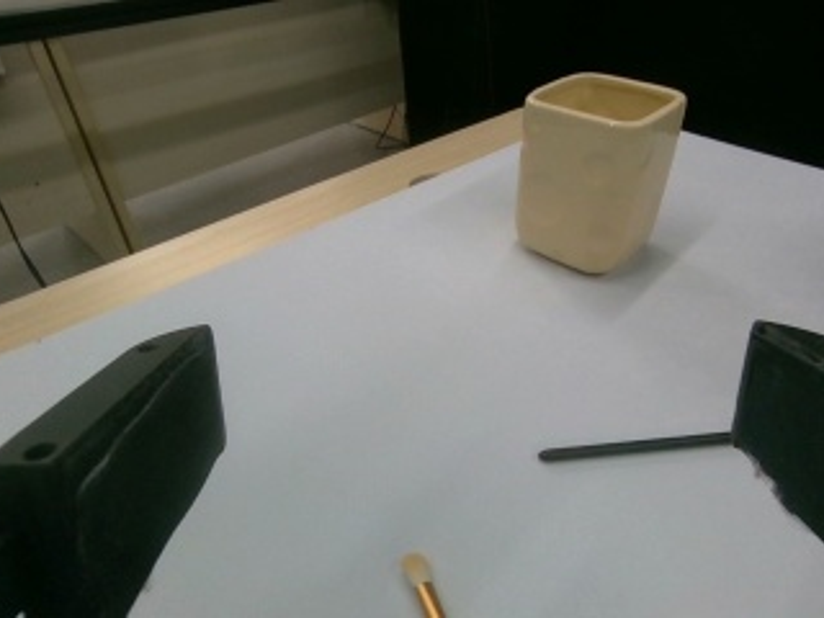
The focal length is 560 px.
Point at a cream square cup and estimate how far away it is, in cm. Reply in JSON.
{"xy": [601, 168], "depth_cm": 33.4}
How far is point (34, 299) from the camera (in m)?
0.415
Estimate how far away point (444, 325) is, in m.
0.350
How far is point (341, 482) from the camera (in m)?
0.263
